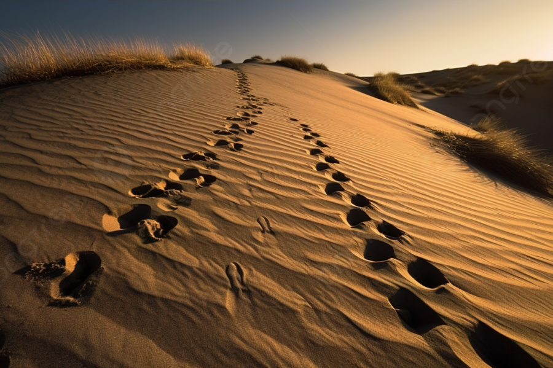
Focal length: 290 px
How long is the footprint @ (66,277), as best you can tell? -> 0.349 m
What depth does the camera see the footprint @ (66,277) at? -> 1.189 m
